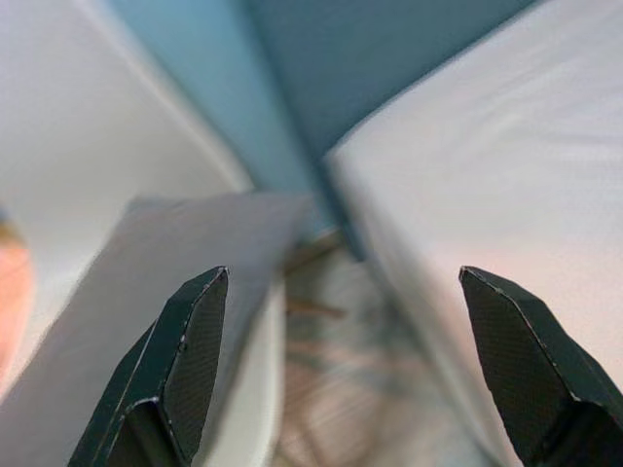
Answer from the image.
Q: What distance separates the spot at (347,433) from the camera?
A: 771 mm from the camera.
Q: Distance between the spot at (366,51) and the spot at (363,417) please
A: Roughly 663 mm in a straight line.
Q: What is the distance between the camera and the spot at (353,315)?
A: It's roughly 874 mm from the lens.
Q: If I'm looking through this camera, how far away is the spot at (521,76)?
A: Roughly 513 mm from the viewpoint.
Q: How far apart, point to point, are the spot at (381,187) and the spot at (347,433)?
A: I get 540 mm.
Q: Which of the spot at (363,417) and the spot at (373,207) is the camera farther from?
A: The more distant is the spot at (363,417).
